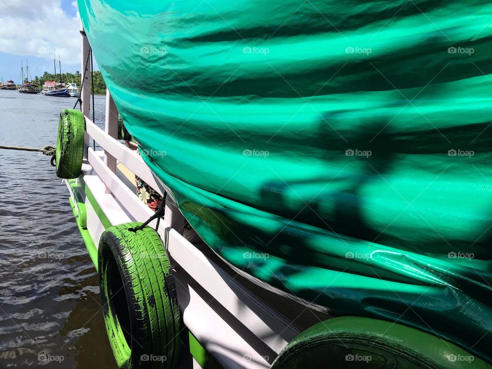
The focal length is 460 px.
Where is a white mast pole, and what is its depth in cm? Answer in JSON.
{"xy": [110, 131], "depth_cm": 346.4}
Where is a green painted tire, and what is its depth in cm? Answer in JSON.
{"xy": [69, 144], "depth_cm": 386.4}
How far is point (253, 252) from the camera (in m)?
1.93
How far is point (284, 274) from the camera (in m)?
1.85
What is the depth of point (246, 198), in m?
1.91
